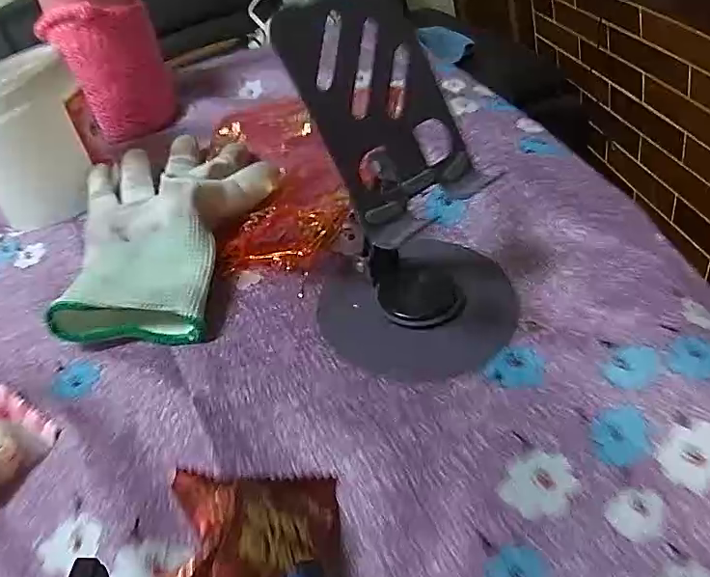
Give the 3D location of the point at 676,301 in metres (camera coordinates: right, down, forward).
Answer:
(0.128, -0.002, 0.209)

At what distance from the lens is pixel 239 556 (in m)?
0.13

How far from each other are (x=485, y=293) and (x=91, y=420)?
0.17 meters

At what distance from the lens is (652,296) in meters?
0.21

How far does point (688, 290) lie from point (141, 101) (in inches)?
14.62

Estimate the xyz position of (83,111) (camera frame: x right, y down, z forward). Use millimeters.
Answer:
(-159, -117, 331)

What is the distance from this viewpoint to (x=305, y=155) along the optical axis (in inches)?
12.25

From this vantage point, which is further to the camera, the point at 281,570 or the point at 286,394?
the point at 286,394

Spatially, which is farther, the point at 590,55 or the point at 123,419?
the point at 590,55

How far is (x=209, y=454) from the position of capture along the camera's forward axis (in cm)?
19.2

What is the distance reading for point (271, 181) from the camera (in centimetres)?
29.6

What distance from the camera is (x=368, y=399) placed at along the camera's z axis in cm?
20.7

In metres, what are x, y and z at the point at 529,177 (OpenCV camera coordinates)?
(0.086, -0.056, 0.277)

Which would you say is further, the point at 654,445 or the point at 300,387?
the point at 300,387

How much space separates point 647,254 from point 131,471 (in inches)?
8.80

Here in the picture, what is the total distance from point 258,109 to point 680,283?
0.896 feet

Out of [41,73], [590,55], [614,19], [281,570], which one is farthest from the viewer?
[590,55]

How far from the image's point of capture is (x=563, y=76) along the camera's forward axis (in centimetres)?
106.1

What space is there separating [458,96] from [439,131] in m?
0.18

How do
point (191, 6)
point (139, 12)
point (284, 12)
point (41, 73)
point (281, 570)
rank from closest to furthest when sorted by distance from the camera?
point (281, 570)
point (284, 12)
point (41, 73)
point (139, 12)
point (191, 6)

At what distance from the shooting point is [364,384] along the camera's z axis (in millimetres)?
212

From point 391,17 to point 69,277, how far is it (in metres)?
0.21

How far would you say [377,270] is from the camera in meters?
0.25
